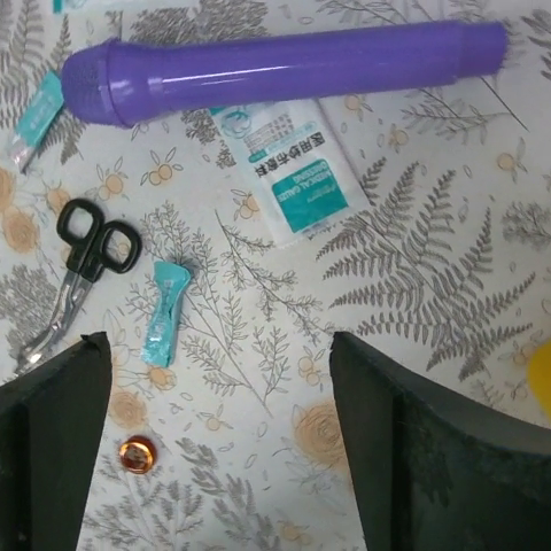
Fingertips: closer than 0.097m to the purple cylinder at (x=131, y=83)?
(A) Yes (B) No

B

